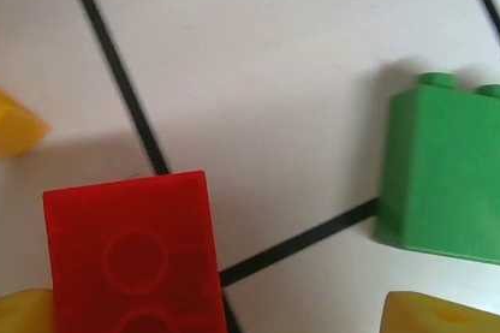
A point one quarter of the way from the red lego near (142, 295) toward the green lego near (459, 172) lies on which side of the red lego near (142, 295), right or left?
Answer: Right.
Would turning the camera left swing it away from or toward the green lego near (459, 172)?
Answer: Away from.
